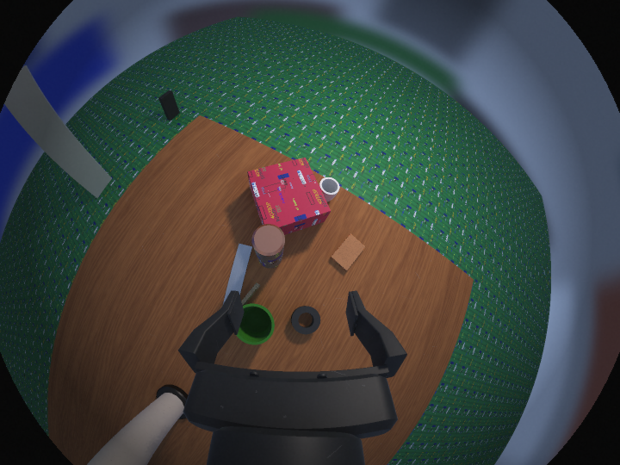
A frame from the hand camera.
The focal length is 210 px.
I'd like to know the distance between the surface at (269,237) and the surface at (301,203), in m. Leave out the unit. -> 0.13
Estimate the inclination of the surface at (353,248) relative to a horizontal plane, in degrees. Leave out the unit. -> 0
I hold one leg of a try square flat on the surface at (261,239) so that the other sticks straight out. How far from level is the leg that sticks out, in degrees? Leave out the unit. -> 90
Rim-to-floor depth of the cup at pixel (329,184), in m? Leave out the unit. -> 0.05
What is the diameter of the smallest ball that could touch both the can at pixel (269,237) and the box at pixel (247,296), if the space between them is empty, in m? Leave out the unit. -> 0.04
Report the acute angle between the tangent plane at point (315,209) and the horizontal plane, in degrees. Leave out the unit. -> 1
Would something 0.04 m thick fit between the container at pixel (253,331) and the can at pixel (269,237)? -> Yes.
